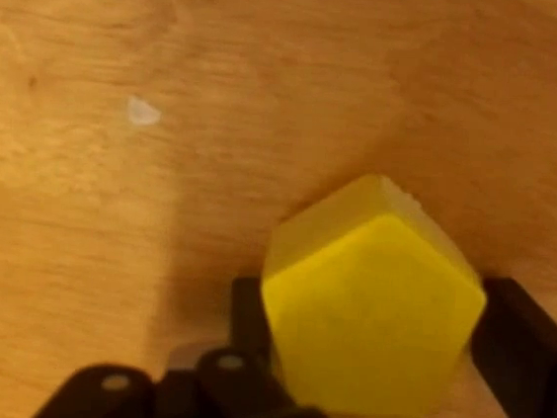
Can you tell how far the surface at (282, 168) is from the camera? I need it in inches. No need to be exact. About 6 in.
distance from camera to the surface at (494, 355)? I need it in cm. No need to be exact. About 15 cm.
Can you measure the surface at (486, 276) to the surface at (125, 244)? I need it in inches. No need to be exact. About 3 in.
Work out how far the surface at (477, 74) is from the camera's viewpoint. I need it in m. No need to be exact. About 0.16 m.
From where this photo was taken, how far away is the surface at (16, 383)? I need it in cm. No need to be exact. About 18 cm.
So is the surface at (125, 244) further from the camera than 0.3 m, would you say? No.
